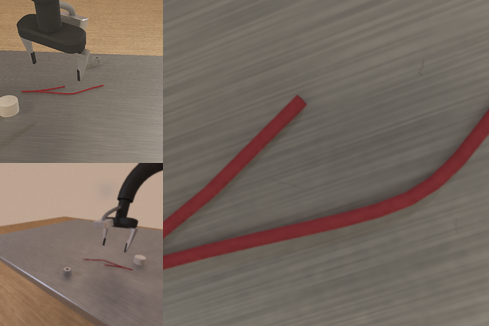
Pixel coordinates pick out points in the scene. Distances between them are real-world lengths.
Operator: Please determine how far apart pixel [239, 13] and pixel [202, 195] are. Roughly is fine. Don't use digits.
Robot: Five centimetres
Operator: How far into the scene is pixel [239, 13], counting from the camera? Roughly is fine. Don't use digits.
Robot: Fifteen centimetres
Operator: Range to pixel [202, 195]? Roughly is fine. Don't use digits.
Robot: Fifteen centimetres
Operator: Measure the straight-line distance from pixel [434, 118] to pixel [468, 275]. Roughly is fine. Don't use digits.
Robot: Four centimetres
